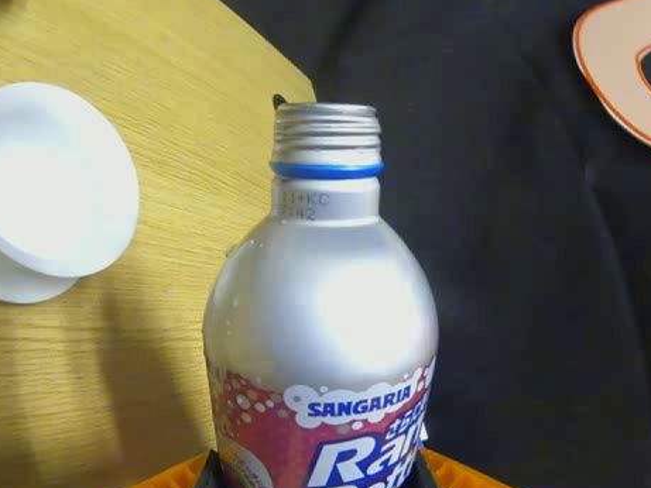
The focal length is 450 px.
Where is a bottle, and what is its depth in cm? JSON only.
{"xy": [318, 346], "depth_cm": 8.7}
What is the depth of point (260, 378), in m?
0.09
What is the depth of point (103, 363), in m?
0.20
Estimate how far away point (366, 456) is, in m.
0.10
